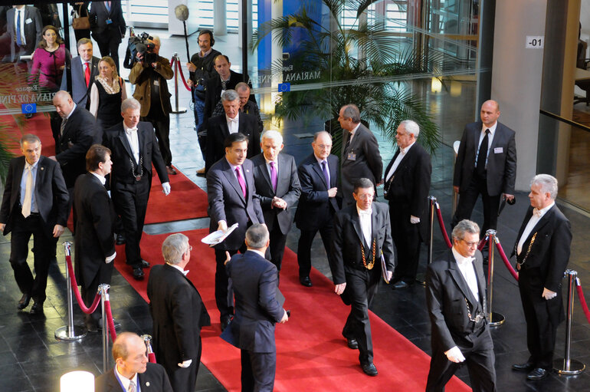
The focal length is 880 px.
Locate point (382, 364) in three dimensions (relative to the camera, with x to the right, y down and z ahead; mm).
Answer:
(744, 1430, 7430)

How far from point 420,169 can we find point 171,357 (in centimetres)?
354

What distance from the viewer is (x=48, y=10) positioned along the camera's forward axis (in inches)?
401

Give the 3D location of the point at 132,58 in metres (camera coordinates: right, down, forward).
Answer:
(-2.17, -1.83, 11.67)

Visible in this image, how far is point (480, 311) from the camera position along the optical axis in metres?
6.23

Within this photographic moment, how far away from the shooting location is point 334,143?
11328 mm

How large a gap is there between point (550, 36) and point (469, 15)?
1.20m

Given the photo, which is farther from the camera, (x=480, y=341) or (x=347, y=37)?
(x=347, y=37)

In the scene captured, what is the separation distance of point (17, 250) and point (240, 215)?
7.16 feet

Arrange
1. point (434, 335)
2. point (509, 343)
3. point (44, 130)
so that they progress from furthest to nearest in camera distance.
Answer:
point (44, 130), point (509, 343), point (434, 335)

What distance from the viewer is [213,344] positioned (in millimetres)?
7801

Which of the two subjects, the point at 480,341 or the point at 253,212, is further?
the point at 253,212

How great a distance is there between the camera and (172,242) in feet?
19.9

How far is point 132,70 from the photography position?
457 inches

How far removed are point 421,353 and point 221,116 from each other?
333 cm

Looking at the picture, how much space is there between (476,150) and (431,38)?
264 cm

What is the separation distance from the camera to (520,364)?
744cm

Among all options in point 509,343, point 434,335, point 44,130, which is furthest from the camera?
point 44,130

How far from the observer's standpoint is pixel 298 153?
37.4ft

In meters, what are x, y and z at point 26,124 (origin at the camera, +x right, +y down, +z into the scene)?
(-3.09, -0.82, 10.09)

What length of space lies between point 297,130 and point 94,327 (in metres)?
4.40

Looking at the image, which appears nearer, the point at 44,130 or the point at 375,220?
the point at 375,220

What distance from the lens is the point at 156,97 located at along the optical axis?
456 inches
